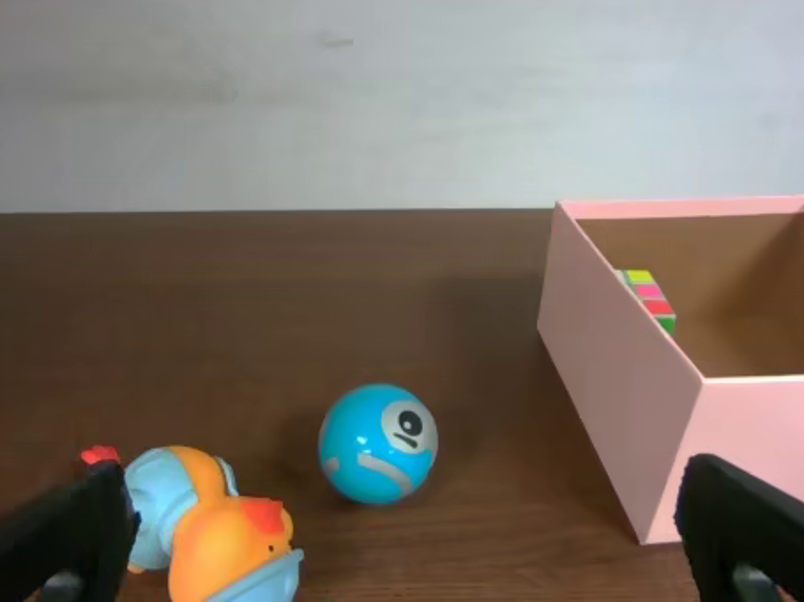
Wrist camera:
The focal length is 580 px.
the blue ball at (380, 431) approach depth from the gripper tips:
13cm
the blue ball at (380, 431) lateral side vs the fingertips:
Left
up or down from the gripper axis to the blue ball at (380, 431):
Down
